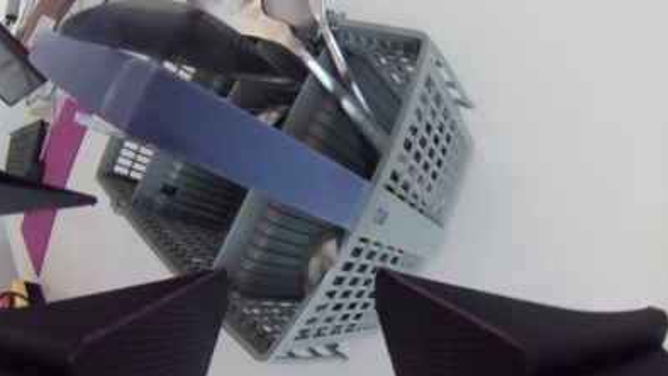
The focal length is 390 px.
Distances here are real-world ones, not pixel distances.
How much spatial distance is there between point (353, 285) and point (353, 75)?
104mm

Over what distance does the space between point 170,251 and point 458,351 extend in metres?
0.18

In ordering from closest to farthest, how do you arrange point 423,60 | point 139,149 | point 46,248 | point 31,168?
point 423,60, point 139,149, point 46,248, point 31,168

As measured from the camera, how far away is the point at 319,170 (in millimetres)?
116

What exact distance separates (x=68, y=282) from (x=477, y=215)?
587 millimetres

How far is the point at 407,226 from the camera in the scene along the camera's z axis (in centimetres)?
17.6

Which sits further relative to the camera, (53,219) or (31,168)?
(31,168)

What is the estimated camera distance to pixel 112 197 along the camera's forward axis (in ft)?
0.78

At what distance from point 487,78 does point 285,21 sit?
16.1 centimetres

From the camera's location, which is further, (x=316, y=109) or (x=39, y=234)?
(x=39, y=234)

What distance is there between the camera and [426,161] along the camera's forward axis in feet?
0.58

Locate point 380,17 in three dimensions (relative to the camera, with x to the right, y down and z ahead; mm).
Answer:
(42, -148, 311)

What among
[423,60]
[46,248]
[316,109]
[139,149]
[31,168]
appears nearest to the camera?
[423,60]

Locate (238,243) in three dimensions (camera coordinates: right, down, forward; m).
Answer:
(-0.047, 0.027, 0.184)

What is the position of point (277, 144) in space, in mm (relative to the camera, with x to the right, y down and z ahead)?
(-15, -12, 102)

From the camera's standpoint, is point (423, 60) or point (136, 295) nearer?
point (136, 295)

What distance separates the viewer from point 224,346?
30.3 cm

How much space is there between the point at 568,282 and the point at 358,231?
14.3 cm

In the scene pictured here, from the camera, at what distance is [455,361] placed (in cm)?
7.2

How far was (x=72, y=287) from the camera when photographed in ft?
1.58

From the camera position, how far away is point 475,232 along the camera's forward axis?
22.9 centimetres

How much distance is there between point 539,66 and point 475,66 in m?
0.05

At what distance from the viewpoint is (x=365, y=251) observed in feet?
0.51
